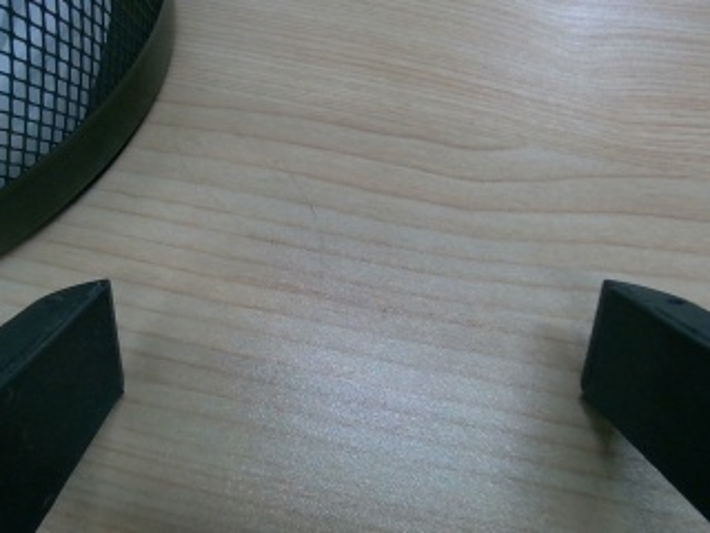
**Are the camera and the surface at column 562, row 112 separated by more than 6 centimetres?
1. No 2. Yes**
2

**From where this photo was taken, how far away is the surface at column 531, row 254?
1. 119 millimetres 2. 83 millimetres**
1

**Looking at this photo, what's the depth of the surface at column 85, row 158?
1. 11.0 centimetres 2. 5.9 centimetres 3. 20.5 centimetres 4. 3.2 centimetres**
1

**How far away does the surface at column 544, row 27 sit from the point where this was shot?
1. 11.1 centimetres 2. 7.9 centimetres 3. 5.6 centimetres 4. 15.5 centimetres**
4

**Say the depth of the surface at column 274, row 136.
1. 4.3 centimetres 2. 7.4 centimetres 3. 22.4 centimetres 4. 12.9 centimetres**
4

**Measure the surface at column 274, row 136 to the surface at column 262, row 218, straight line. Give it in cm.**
2.6 centimetres

